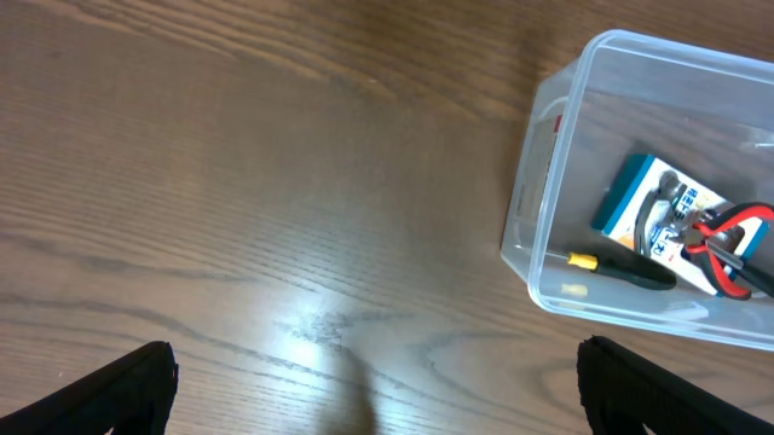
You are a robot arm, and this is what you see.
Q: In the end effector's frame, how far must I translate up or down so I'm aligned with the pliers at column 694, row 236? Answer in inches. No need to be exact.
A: Down 3 in.
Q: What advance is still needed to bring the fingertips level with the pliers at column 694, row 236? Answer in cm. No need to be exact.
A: 21 cm.
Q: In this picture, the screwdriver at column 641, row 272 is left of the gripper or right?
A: Right.
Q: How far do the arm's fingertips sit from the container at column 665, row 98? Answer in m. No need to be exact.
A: 0.37 m.
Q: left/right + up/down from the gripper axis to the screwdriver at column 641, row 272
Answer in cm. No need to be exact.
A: Right 23 cm and down 13 cm.
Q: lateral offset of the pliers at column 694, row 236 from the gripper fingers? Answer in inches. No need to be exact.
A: Right 10 in.
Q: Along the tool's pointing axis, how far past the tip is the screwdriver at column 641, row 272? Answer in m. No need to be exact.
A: 0.23 m.
